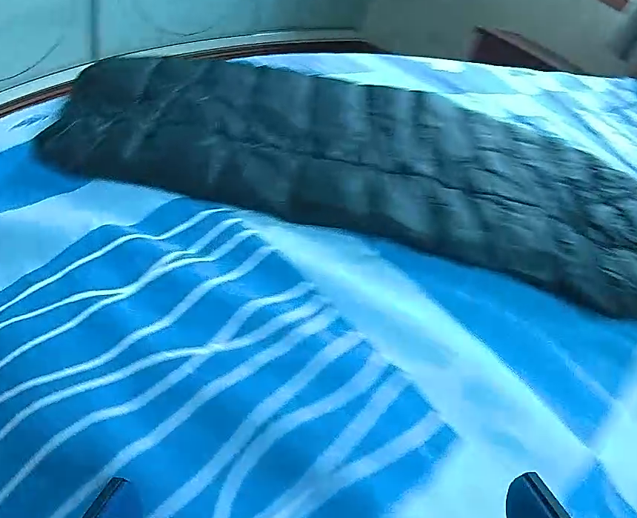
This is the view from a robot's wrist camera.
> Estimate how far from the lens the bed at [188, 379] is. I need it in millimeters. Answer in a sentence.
That's 150 mm.
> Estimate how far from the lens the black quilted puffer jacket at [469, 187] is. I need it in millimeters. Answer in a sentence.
That's 261 mm.
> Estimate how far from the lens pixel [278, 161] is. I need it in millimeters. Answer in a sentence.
That's 239 mm.
